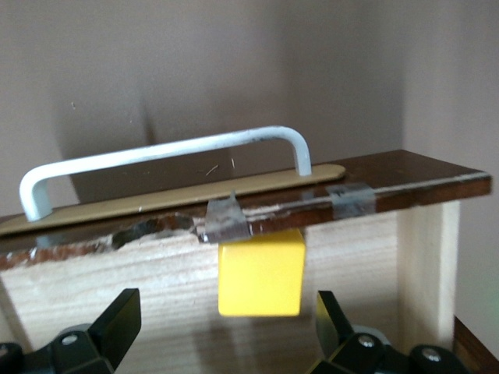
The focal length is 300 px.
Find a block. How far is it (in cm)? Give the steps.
Location: (260, 273)
Opposite edges: (218, 273), (303, 273)
Size in pixels = 303 - 218 = 85 px
Real size ≈ 4.7 cm
Distance from the camera = focal length · real size / size in pixels = 300 · 4.7 / 85 = 16.6 cm
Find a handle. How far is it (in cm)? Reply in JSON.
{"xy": [156, 156], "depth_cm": 16.6}
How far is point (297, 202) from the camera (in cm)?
14.2
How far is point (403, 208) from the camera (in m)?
0.14
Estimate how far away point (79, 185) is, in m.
0.32
